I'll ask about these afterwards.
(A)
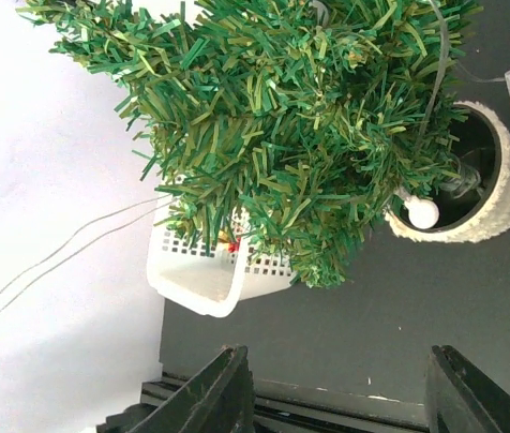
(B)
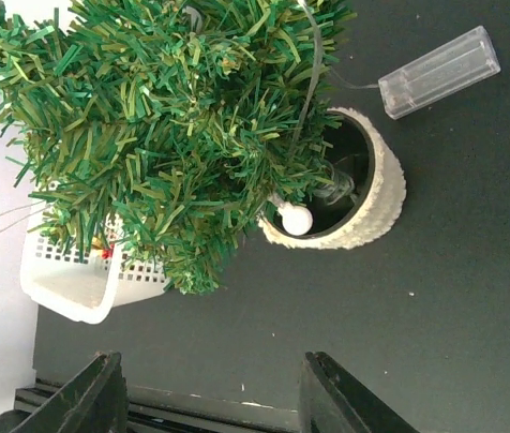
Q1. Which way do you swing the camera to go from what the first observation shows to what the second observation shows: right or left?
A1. right

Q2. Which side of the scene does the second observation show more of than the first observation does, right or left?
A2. right

